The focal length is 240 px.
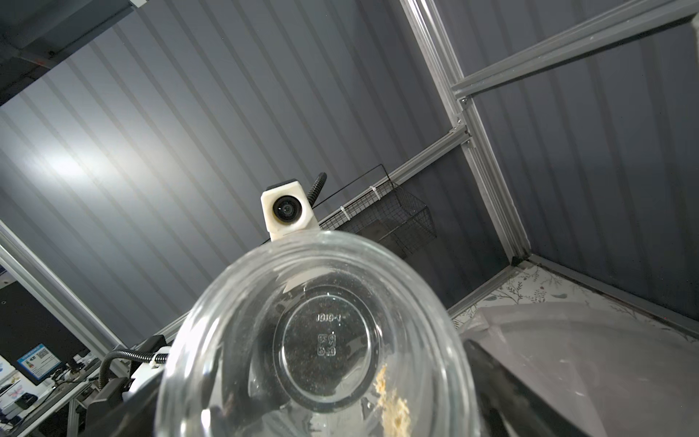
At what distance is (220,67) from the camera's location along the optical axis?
53.1 centimetres

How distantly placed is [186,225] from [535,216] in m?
0.841

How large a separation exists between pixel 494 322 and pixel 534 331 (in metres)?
0.032

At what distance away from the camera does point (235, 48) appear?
0.528 metres

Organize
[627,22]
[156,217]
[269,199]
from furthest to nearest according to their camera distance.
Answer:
1. [156,217]
2. [627,22]
3. [269,199]

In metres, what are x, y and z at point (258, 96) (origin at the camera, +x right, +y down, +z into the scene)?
(-0.180, -0.248, 0.551)

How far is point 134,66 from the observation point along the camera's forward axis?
0.512 metres

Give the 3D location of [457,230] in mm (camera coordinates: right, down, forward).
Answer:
(334, 41, 685)

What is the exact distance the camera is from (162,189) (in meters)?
0.558

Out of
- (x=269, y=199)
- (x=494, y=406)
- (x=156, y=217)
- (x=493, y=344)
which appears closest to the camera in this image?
(x=494, y=406)

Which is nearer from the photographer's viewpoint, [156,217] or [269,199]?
[269,199]

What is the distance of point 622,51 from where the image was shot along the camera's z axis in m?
0.301

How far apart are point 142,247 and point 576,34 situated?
0.875m

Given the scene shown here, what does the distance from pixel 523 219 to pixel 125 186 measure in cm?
97.4

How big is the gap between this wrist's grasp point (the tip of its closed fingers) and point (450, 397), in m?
0.040

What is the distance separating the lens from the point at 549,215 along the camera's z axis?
55.4cm

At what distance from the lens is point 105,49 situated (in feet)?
1.644

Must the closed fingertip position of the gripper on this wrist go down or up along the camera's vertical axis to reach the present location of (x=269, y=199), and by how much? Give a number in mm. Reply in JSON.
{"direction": "up", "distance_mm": 60}

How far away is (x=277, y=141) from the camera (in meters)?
0.573

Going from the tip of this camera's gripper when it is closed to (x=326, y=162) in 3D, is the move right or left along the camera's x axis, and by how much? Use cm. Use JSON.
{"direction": "left", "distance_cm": 3.1}

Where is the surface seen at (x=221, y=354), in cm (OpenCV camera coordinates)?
(-4.3, 4.8, 9.1)

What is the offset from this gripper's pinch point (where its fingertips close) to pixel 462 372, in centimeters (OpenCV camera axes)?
(3.7, -0.6, -2.1)

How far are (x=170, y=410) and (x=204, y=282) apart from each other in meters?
0.618

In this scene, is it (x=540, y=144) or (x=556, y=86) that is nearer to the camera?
(x=556, y=86)

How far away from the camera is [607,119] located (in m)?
0.355

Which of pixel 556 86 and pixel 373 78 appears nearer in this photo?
pixel 556 86

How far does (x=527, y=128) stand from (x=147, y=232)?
0.846 meters
